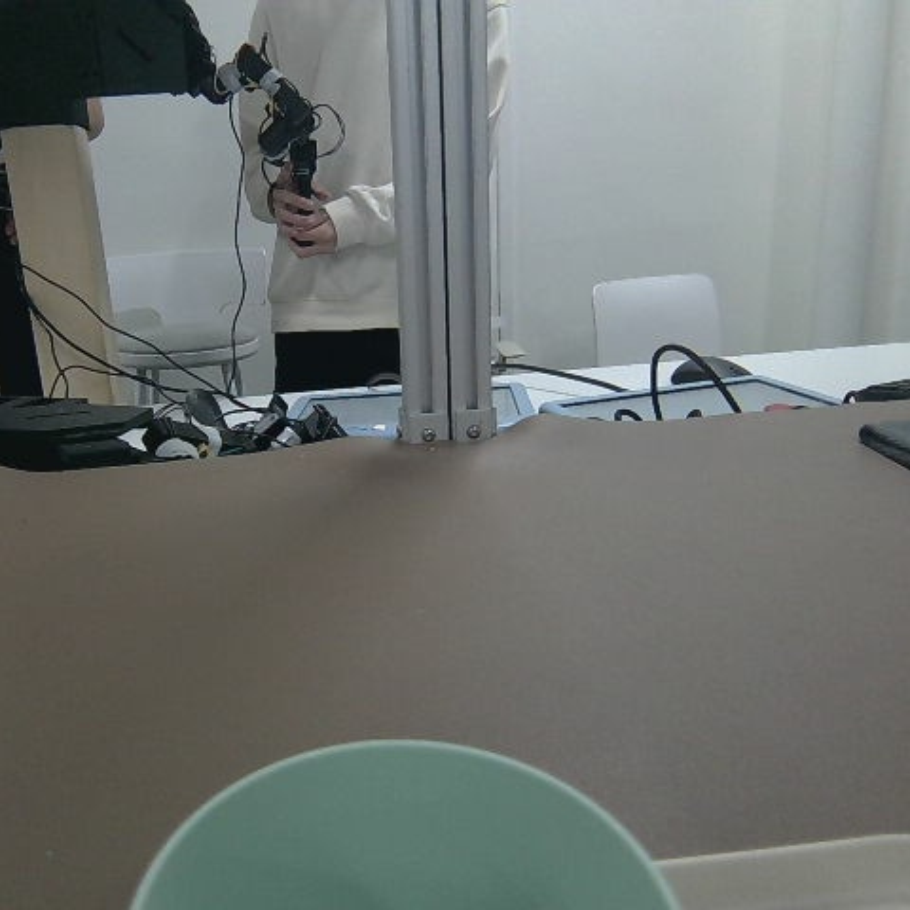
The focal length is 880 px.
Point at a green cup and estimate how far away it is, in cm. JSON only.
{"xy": [359, 825], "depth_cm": 20.8}
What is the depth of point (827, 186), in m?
2.283
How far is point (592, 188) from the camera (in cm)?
247.4
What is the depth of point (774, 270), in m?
2.538
